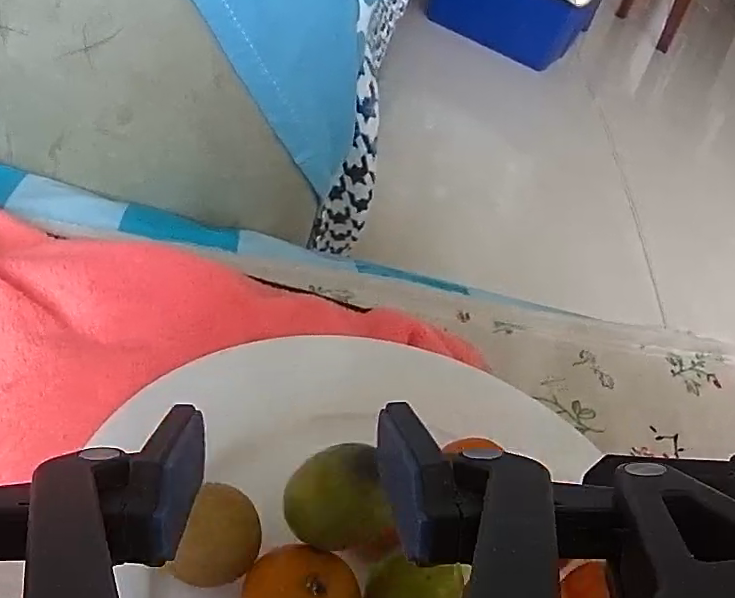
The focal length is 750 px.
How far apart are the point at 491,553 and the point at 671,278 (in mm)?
1142

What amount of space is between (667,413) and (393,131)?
3.148 ft

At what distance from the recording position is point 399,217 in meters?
1.033

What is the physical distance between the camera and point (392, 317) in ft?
0.981

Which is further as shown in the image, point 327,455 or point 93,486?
point 327,455

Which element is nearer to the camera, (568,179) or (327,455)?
(327,455)

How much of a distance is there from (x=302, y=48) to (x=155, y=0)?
0.067 m

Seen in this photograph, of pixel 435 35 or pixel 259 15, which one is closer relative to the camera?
pixel 259 15

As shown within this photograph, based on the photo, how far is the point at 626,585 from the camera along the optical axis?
81 mm

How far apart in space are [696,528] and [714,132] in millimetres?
1957

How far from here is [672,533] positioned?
81 mm

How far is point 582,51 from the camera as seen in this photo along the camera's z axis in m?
1.934

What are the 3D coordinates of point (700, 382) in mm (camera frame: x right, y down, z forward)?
(170, 44, 354)

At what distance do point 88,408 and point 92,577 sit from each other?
0.518 ft

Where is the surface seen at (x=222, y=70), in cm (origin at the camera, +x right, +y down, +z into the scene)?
(-6.2, -9.8, 30.7)

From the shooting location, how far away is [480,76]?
5.062 feet

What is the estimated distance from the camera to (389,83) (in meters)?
1.377

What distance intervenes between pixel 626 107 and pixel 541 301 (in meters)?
0.936

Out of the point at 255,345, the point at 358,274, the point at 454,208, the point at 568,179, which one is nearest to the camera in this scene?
the point at 255,345

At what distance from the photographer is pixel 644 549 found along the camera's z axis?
0.078m

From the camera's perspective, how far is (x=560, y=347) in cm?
34.6

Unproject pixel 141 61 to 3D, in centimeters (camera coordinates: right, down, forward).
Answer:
(-9.9, -10.5, 30.8)

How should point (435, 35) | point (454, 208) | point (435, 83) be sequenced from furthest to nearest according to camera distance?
point (435, 35) → point (435, 83) → point (454, 208)
